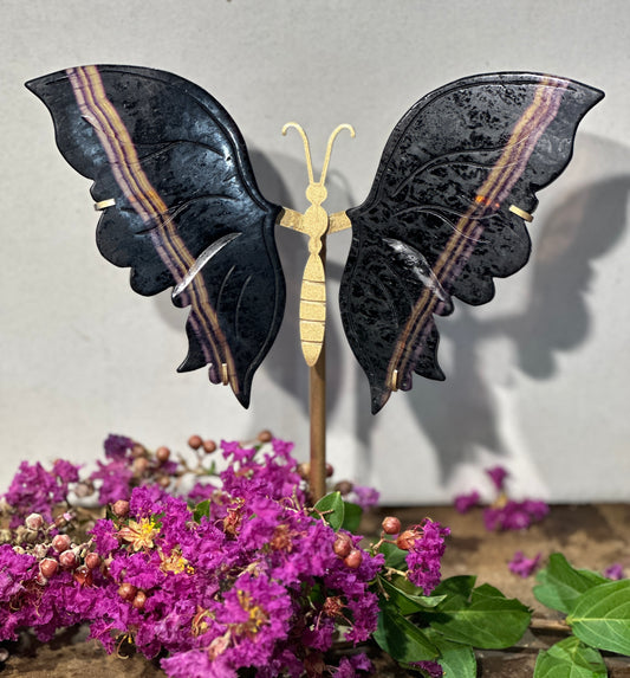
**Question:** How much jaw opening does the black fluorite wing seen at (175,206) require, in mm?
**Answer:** 84 mm

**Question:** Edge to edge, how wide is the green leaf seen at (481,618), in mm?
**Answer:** 32 mm

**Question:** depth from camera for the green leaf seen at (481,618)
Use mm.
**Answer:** 616 mm

